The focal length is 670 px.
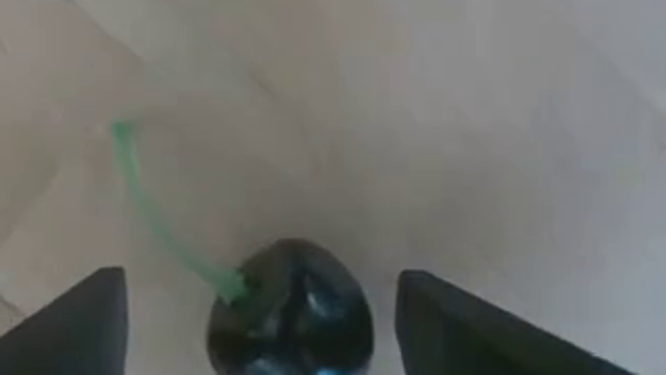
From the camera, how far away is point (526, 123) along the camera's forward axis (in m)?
0.117

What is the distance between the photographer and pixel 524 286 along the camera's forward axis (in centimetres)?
12.2

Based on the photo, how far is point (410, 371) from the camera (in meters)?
0.105

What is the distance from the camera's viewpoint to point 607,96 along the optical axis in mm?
118

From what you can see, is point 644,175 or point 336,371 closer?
point 336,371

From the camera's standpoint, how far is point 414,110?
0.373 feet

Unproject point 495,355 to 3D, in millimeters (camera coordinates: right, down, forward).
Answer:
(18, 19, 81)

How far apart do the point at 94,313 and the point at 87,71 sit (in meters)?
0.043

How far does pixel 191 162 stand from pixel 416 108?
0.125 feet

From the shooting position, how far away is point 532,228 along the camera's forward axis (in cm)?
12.0

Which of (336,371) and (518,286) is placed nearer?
(336,371)

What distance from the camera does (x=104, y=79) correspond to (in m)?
0.104

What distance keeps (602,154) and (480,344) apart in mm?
51

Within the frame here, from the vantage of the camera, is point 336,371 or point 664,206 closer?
point 336,371

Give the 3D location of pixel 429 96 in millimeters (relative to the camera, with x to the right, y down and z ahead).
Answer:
(15, -15, 114)

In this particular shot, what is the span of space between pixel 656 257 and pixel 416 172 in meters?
0.044

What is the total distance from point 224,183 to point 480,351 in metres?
0.049

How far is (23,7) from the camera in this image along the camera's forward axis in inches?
3.96

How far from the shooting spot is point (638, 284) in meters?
0.125

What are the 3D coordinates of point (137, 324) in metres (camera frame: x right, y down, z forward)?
(-0.034, 0.024, 0.112)
